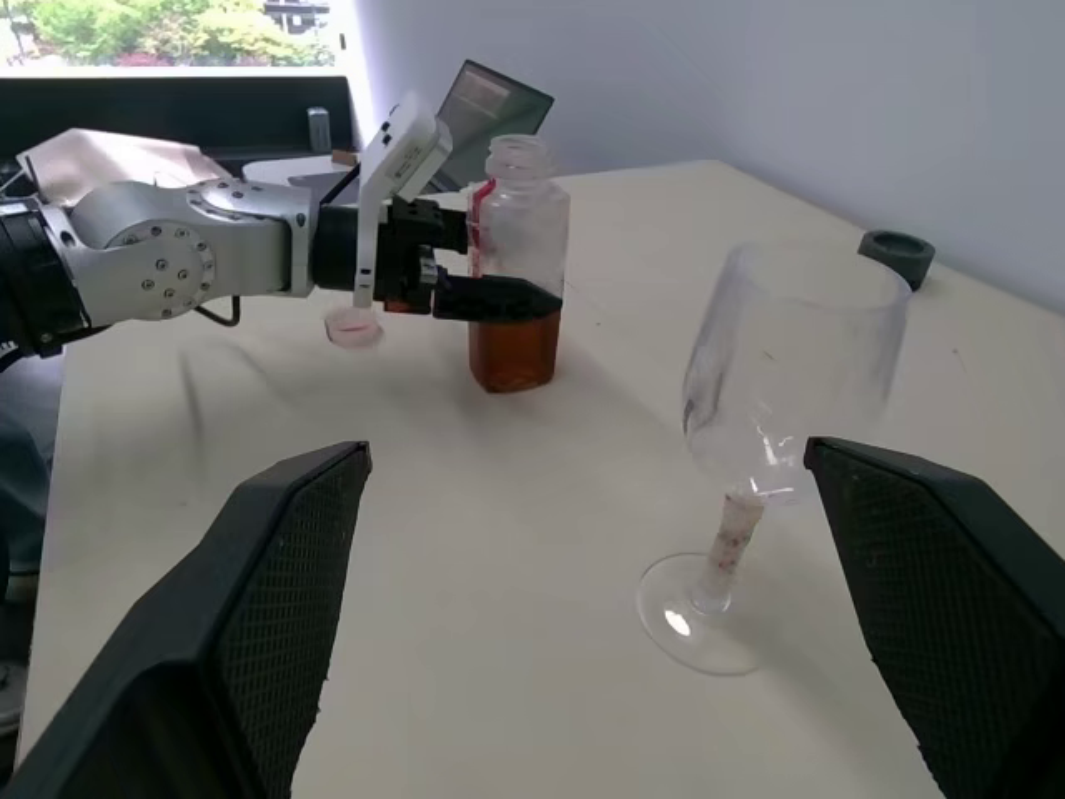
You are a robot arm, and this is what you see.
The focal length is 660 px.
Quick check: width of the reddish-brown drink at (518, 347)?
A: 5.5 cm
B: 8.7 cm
A
